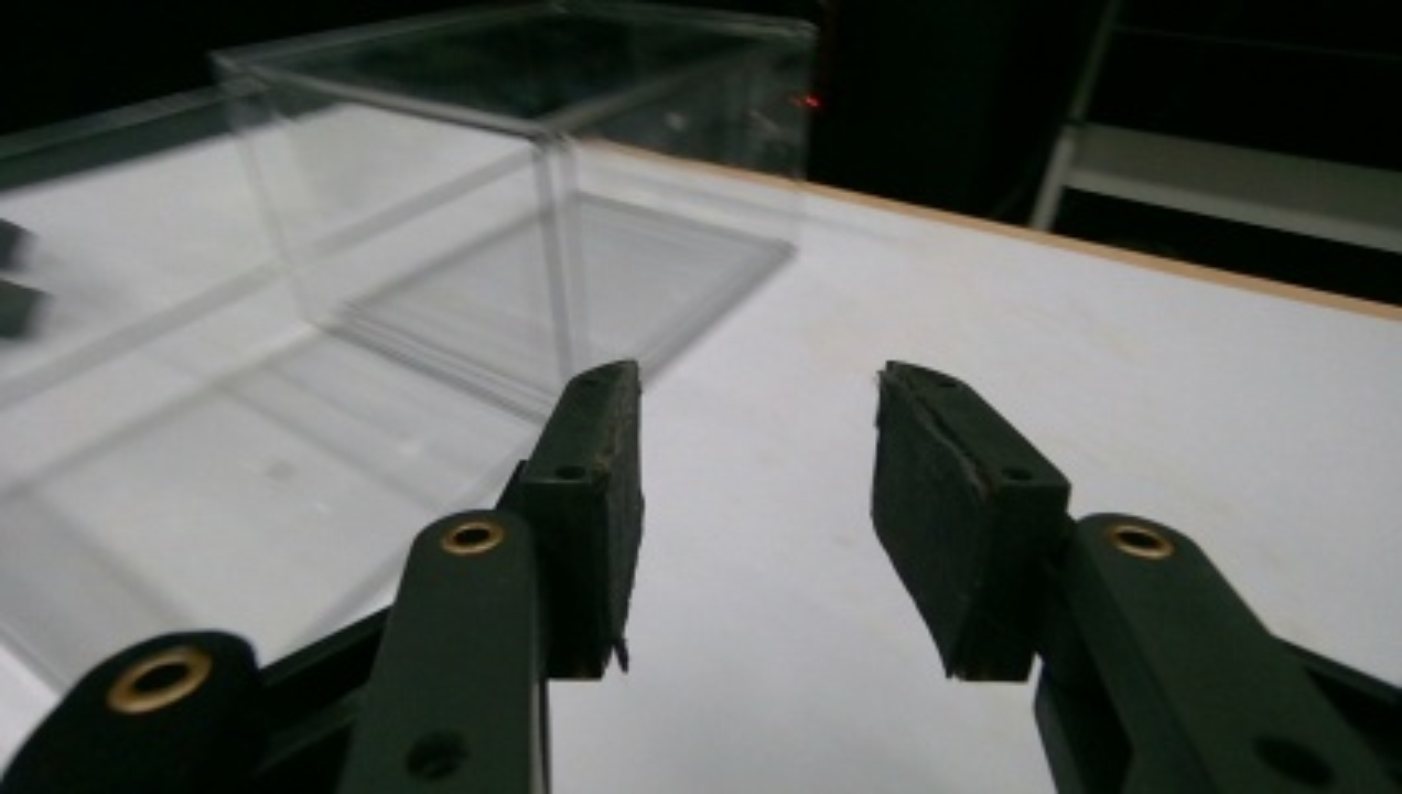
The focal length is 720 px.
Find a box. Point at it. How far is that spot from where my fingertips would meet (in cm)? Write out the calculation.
Where the fingertips would meet: at (756, 438), depth ~ 11.2 cm
Box: at (497, 153), depth ~ 21.0 cm
Forward = object depth - fingertip depth = 21.0 - 11.2 = 9.8 cm
Right of the fingertips ~ -6.8 cm
Down from the fingertips ~ -7.7 cm
Total distance = sqrt(forward**2 + right**2 + down**2) = sqrt(9.8**2 + (-6.8)**2 + (-7.7)**2) = 14.2 cm
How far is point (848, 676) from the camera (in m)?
0.190
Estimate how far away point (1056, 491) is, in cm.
7.2
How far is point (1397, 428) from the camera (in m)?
0.277
